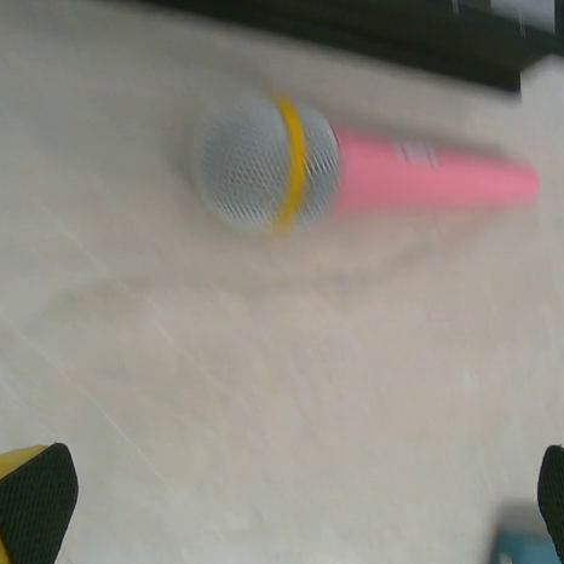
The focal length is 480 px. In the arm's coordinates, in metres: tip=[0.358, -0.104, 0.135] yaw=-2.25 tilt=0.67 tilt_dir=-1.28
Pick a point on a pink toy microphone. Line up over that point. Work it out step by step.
Pink toy microphone: at (346, 170)
Where the gripper would land: (192, 397)
Gap right in the picture ≈ 0.047 m
Gap up in the picture ≈ 0.088 m
Picture right, in the arm's axes = (cos(yaw), sin(yaw)) = (cos(-2.25), sin(-2.25)) = (-0.628, -0.778)
Picture up, in the arm's axes = (-sin(yaw), cos(yaw)) = (0.778, -0.628)
Move = gap right · picture right + gap up · picture up = 0.047 · (-0.628, -0.778) + 0.088 · (0.778, -0.628) = (0.039, -0.092) m
New position = tip + move = (0.358, -0.104) + (0.039, -0.092) = (0.397, -0.196) m
Distance to move = √(0.039² + (-0.092)²) = 0.100 m
Already lined up (within 0.02 m)? 0.100 ≥ 0.02, so no
